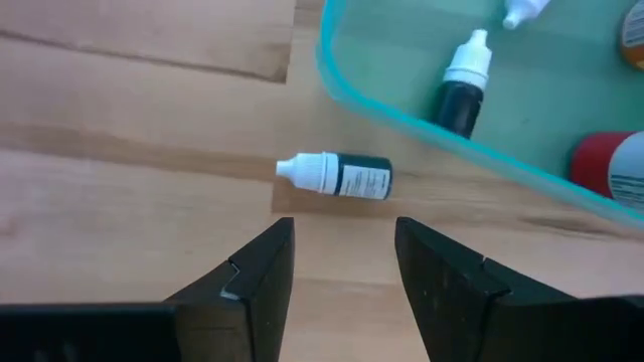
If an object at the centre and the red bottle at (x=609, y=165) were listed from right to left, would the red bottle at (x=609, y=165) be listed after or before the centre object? before
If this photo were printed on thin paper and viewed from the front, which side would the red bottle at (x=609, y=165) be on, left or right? right
